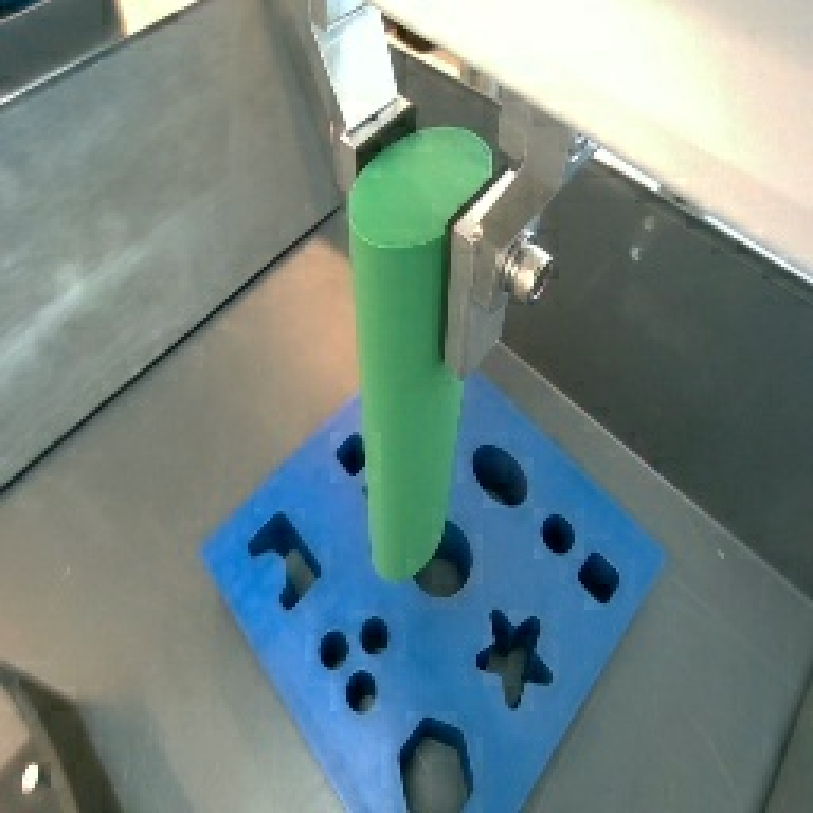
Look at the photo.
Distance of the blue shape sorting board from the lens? Approximately 32.8 centimetres.
